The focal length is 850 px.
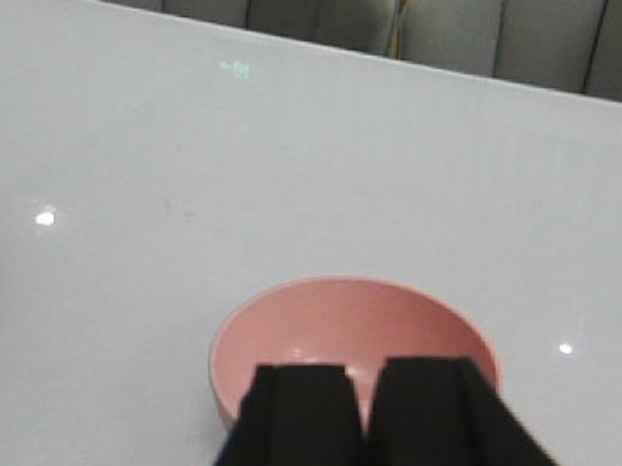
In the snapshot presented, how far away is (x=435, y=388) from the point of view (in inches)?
4.15

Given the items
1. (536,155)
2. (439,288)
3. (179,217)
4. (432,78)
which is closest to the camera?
(439,288)

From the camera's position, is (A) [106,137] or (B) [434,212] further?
(A) [106,137]

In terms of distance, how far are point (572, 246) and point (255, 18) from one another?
0.784 metres

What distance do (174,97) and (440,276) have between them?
13.69 inches

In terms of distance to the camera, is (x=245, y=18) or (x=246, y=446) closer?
(x=246, y=446)

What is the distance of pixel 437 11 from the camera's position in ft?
3.571

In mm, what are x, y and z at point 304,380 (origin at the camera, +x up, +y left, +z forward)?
(-18, 1, 107)

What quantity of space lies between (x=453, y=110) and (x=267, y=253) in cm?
31.6

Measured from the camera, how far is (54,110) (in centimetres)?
74.9

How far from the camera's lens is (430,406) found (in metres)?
0.102

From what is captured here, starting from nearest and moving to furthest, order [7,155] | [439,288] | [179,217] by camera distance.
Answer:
[439,288] → [179,217] → [7,155]

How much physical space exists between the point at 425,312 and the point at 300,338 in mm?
66

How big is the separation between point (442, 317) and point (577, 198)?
0.285 m

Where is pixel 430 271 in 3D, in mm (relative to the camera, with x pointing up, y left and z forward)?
(-25, -80, 569)

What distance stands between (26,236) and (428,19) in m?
0.675

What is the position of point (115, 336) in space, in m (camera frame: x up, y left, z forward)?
(-0.058, 0.110, 0.491)

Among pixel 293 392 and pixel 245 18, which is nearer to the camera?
pixel 293 392

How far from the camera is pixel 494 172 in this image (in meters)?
0.700

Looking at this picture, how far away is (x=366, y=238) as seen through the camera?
600 millimetres

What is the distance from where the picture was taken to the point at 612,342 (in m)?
0.516

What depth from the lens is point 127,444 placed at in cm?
42.3

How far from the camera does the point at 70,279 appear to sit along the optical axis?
535 millimetres
